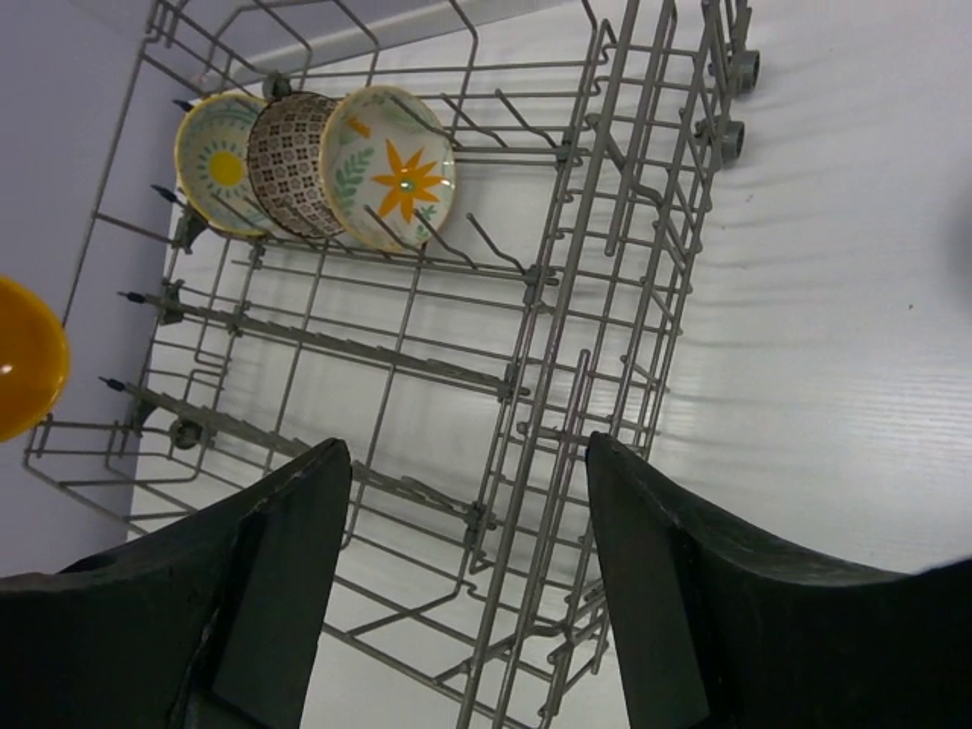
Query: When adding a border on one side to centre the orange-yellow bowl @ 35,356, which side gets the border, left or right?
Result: Left.
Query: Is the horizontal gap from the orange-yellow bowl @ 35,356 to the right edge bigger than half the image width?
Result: Yes.
